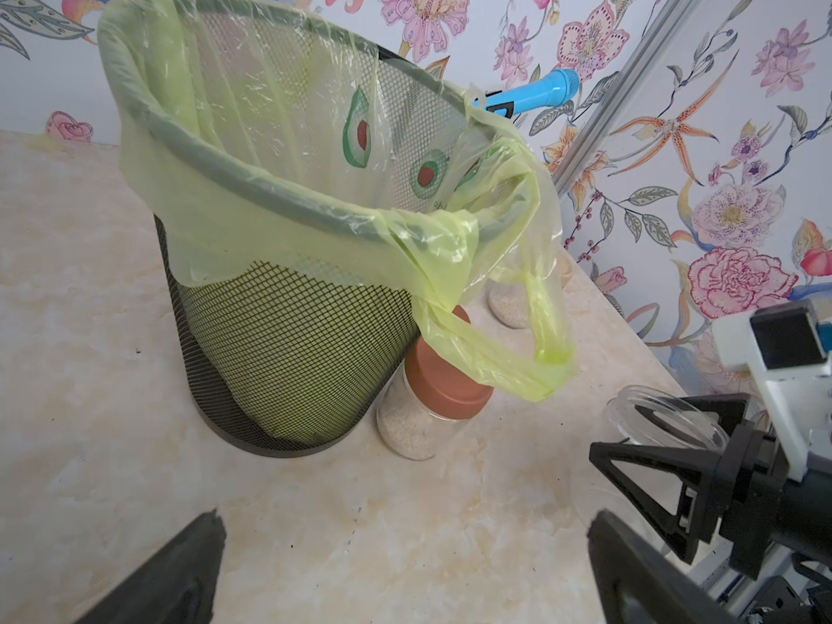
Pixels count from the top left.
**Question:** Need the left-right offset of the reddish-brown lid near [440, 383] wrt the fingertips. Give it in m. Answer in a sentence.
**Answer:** The lateral shift required before the jaws line up with the reddish-brown lid near [440, 383] is 0.027 m right.

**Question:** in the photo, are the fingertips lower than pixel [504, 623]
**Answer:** No.

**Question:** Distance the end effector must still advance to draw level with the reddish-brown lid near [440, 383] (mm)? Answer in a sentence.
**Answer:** The axial distance from the jaws to the reddish-brown lid near [440, 383] is 196 mm.

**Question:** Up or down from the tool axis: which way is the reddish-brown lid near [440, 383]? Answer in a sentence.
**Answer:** In the gripper's frame, pointing straight at the reddish-brown lid near [440, 383] requires the gripper to move down.

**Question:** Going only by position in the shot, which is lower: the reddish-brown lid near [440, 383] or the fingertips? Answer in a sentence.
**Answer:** In the shot, the fingertips appear lower than the reddish-brown lid near [440, 383].

